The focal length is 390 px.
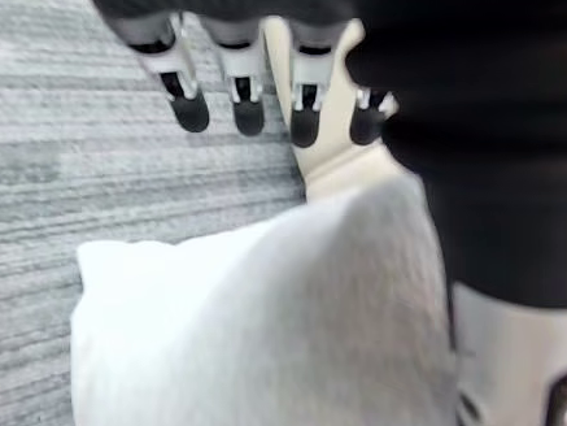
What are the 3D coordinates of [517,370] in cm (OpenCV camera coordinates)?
(3.8, 2.6, 6.3)

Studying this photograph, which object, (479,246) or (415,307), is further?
(415,307)

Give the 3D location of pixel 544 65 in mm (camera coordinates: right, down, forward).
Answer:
(28, -16, 41)

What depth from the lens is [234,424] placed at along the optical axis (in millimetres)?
88

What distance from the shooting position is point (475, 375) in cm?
6.9

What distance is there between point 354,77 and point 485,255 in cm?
3.4

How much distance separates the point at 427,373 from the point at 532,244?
4.9cm

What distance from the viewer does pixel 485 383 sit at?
0.225ft

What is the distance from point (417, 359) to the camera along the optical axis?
0.089m

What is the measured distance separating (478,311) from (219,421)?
6.4cm

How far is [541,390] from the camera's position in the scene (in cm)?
6.4

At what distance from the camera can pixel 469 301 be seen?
0.061 meters

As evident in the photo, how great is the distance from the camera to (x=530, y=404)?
0.068 meters

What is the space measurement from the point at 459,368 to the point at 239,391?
4.6 cm

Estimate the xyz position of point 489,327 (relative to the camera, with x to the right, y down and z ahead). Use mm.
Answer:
(32, 18, 60)

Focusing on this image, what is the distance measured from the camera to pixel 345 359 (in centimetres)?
7.4

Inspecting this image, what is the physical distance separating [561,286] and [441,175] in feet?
0.071

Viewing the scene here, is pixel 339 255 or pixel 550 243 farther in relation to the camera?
pixel 339 255

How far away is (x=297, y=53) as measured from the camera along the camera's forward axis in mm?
147

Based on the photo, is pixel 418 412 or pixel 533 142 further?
pixel 418 412

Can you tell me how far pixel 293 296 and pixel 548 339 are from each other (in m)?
0.045
